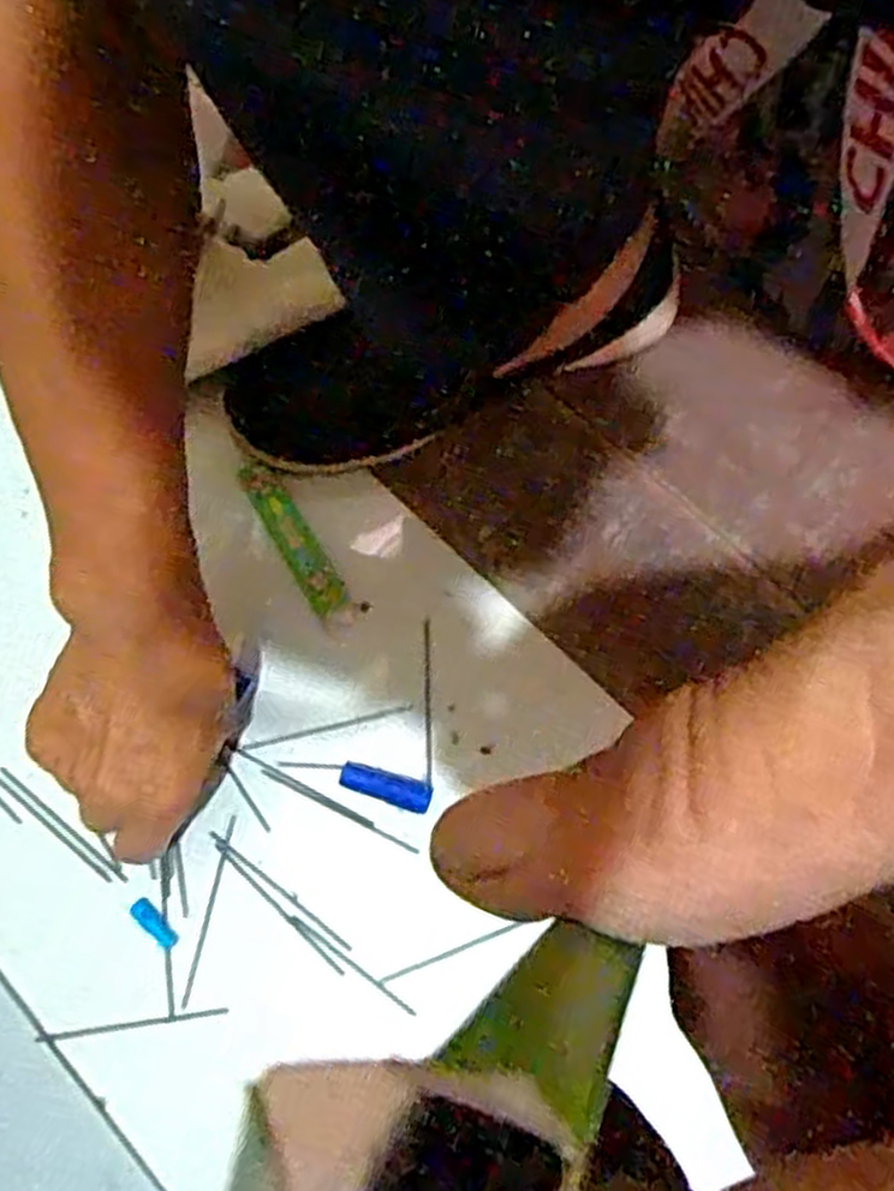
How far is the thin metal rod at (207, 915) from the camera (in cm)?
45.9
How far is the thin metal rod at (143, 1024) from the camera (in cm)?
44.1
